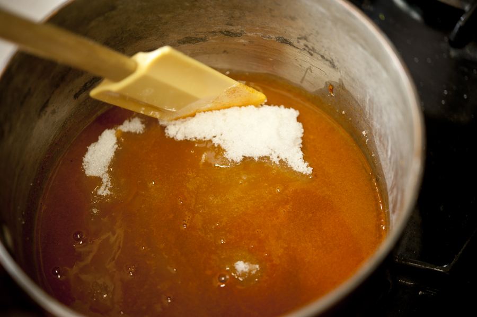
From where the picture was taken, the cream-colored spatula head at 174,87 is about 21 cm away.
